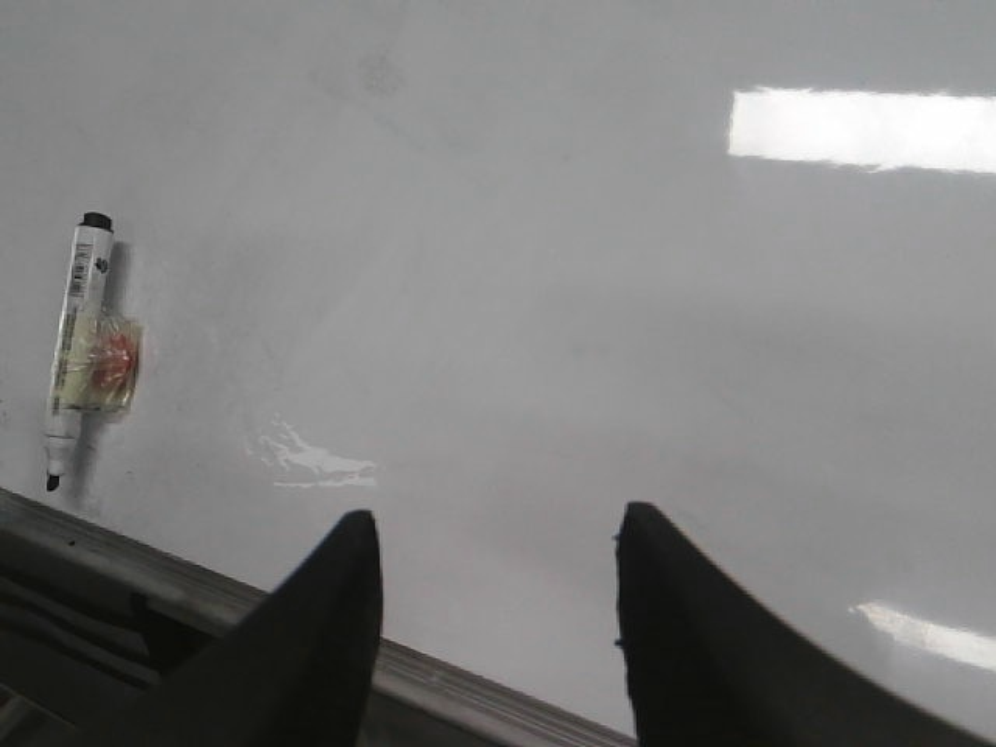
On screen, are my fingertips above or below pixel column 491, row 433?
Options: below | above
below

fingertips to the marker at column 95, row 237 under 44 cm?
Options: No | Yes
Yes

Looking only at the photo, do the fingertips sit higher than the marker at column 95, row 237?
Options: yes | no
no

